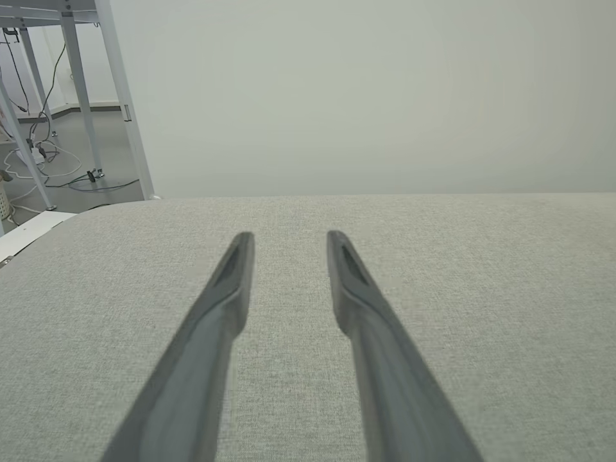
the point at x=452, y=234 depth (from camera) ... 37.8 cm
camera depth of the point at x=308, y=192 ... 73.2 cm
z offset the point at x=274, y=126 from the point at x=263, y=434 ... 45.4 cm
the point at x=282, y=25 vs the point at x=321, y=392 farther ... The point at x=282, y=25
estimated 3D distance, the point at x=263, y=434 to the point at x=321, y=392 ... 4.7 cm
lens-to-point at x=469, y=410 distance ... 21.2 cm
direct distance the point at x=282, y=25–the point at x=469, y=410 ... 61.4 cm
